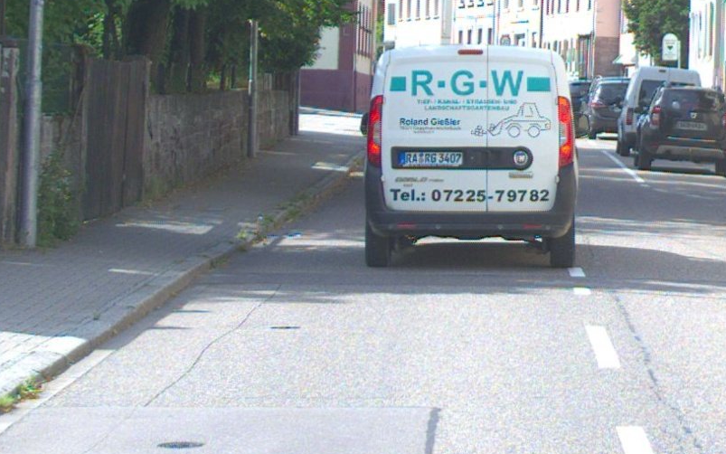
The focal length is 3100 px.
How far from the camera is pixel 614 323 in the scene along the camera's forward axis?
20.1 metres

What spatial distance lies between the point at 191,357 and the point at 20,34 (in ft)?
25.3

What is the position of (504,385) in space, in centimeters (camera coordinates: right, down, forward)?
(72, 81, 1590)

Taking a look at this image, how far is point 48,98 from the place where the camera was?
24892 mm

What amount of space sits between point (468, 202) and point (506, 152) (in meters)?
0.50

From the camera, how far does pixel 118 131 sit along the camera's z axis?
28685 mm

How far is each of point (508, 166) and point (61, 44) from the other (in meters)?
3.69

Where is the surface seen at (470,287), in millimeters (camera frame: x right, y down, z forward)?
(800, 441, 23079)

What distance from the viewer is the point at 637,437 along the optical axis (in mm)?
13628

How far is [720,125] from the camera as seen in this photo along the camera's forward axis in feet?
183

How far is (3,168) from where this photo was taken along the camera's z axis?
2464 centimetres

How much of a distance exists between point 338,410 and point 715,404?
1.86 m

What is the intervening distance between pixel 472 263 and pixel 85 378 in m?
9.99

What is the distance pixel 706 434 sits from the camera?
45.0ft

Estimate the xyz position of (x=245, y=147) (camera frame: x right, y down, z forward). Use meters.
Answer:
(-1.69, -1.13, 44.65)

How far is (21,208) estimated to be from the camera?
24.6 meters

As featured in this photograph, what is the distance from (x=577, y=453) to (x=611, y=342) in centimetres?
546

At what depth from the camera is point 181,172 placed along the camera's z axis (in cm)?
3515
